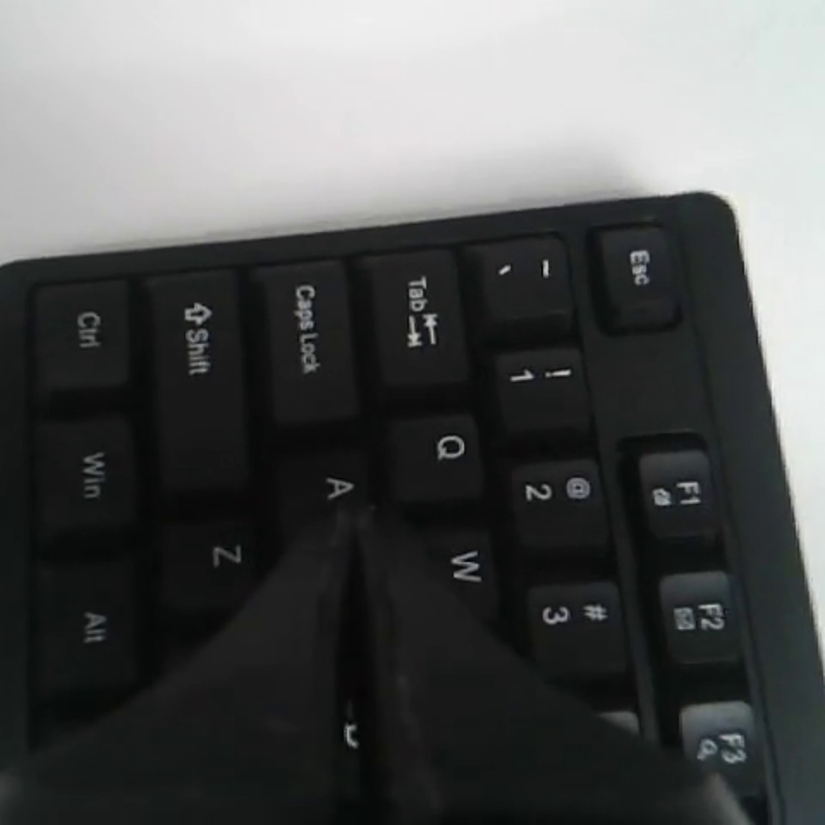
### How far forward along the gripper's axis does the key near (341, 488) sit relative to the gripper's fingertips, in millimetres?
Approximately 22 mm

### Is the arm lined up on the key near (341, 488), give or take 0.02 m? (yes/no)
Yes

